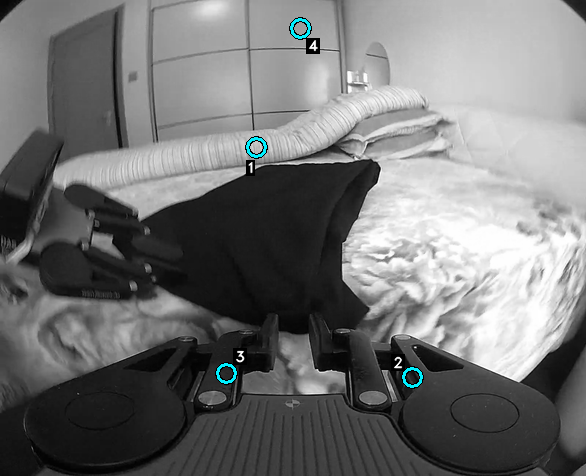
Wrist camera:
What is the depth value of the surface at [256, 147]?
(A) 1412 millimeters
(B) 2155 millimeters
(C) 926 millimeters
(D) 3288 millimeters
C
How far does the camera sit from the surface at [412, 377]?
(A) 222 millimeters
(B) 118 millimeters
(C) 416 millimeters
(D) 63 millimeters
D
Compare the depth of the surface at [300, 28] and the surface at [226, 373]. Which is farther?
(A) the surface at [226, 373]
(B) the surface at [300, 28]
B
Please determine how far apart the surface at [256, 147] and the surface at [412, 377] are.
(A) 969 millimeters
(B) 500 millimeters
A
